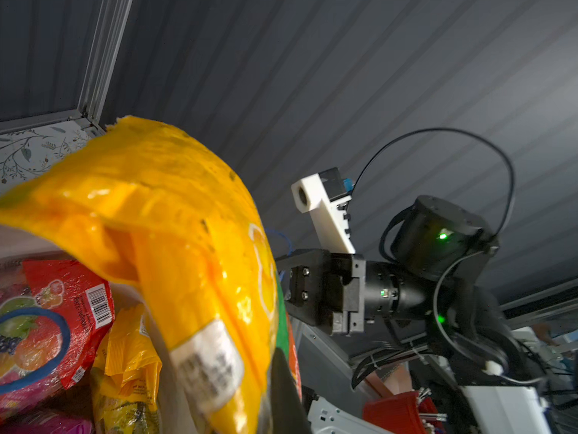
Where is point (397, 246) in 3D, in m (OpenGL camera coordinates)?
(0.109, -0.028, -0.274)

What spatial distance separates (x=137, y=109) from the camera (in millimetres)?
615

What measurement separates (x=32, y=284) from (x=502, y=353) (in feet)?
1.52

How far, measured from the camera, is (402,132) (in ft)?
1.62

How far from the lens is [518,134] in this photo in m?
0.46

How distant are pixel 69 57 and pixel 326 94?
56.4 centimetres

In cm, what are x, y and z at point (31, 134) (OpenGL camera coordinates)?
(-54.9, 16.4, -48.4)

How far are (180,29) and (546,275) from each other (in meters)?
0.85

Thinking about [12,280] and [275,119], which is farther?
[275,119]

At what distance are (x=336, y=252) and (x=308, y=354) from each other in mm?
538

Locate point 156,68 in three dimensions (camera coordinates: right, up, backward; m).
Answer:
(-0.303, 0.316, -0.552)

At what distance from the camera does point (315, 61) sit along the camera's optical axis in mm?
473

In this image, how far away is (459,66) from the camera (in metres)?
0.43

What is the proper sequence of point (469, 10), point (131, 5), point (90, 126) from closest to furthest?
point (469, 10) → point (131, 5) → point (90, 126)

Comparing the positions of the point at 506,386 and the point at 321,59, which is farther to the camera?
the point at 321,59

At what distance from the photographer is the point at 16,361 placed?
0.22m

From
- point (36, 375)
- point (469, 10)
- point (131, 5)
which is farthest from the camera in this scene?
point (131, 5)

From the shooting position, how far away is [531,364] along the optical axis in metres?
0.26

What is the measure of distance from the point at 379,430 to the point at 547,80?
54.8 cm

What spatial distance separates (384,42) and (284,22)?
0.569 ft

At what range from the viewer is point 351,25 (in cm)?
43.8

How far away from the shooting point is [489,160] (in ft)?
1.58

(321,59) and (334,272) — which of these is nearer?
(334,272)
